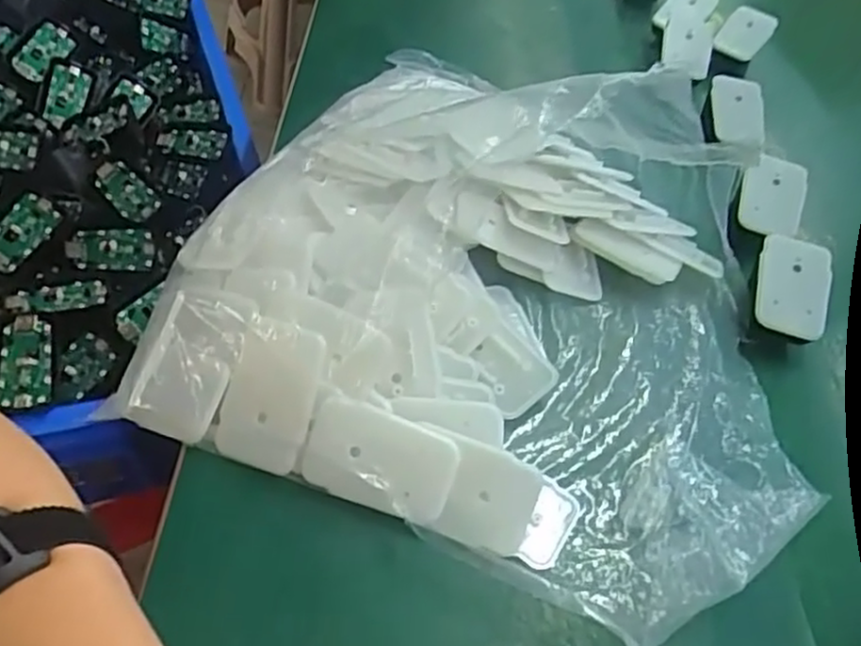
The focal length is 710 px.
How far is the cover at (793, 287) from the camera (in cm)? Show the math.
Endpoints: (792, 237), (792, 337)
Physical size ≈ 6.2 cm
Size in pixels = 337 − 237 = 100 px
Depth = focal length × physical size / size in pixels = 710 × 6.2 / 100 = 44.0 cm
